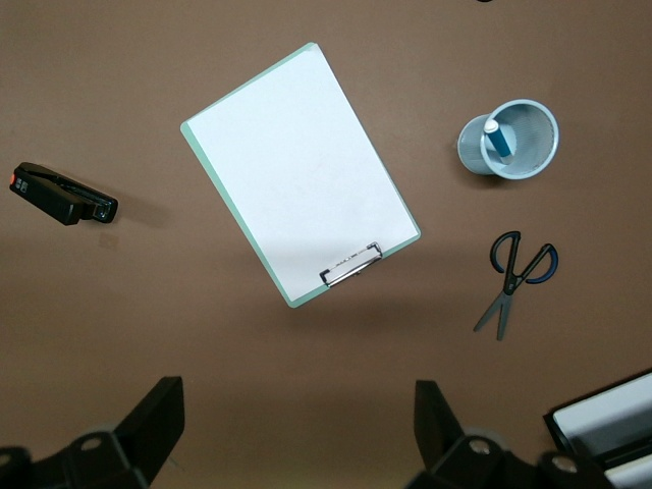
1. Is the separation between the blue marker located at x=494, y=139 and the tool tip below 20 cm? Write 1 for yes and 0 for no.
0
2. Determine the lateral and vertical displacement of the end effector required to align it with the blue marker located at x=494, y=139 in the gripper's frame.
20.9 cm to the right, 15.0 cm up
